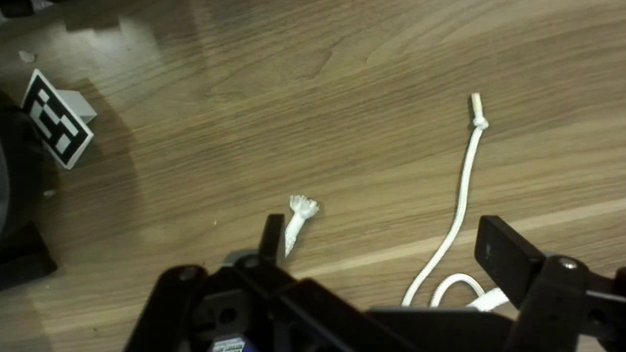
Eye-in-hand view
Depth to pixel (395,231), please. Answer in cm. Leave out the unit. 33.2
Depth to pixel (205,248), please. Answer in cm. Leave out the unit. 35.2
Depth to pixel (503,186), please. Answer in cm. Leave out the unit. 31.6
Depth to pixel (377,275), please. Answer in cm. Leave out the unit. 34.3
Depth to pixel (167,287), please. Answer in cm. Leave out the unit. 10.1
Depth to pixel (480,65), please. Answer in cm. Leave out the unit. 29.4
